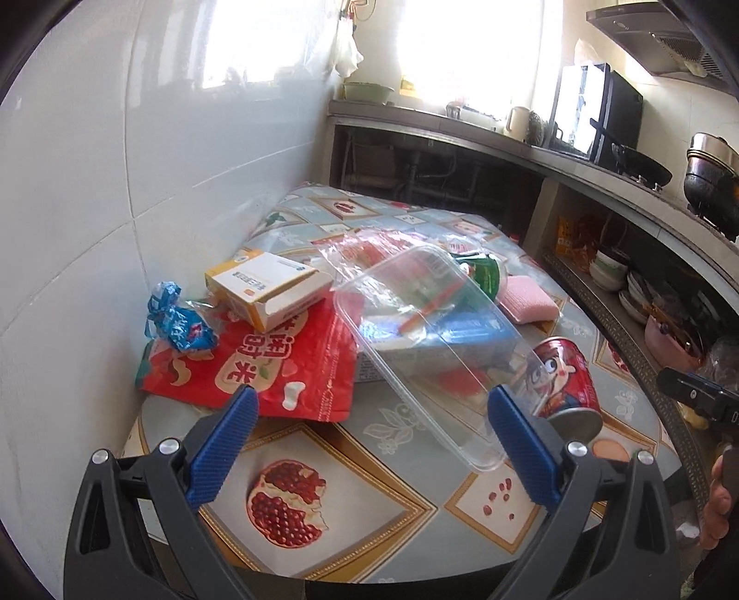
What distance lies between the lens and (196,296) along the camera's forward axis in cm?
30.6

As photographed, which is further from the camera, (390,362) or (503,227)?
(503,227)

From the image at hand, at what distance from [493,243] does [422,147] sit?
83.3 cm

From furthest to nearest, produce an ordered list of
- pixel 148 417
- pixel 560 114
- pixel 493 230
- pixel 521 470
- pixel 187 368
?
pixel 560 114 → pixel 493 230 → pixel 187 368 → pixel 148 417 → pixel 521 470

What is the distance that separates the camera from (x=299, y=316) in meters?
0.24

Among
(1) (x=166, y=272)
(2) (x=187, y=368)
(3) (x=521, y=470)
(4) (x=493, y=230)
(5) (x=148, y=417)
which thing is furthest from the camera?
(4) (x=493, y=230)

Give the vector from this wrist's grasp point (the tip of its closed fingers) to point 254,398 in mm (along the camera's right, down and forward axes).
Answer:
(-47, 1, -24)

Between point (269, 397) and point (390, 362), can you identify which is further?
point (390, 362)

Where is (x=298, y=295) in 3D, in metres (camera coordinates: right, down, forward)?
(-0.055, -0.012, 0.215)

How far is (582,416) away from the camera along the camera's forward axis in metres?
0.16

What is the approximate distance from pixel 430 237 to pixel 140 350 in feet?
1.67

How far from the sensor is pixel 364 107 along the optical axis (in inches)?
37.45

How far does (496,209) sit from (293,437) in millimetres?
1675

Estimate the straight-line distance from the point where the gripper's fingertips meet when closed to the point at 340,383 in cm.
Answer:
6.3

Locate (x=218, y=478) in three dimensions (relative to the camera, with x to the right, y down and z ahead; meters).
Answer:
(-0.047, 0.053, 0.069)

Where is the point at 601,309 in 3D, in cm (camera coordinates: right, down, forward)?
(76.8, -0.8, 71.5)

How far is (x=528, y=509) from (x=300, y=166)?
0.89m

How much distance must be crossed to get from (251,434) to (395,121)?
121.6 centimetres

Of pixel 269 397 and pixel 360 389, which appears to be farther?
pixel 360 389

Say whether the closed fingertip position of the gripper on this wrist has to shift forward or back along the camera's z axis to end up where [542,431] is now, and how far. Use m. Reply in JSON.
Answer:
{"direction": "back", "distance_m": 0.058}

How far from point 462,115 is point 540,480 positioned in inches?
70.56

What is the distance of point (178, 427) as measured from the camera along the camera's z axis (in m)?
0.16

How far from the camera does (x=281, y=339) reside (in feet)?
0.72

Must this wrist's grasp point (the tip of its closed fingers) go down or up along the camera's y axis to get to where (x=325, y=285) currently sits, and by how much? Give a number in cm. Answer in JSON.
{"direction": "up", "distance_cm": 5.6}

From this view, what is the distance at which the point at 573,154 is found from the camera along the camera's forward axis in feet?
3.22

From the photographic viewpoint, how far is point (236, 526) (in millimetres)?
121

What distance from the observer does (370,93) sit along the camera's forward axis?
3.145 feet
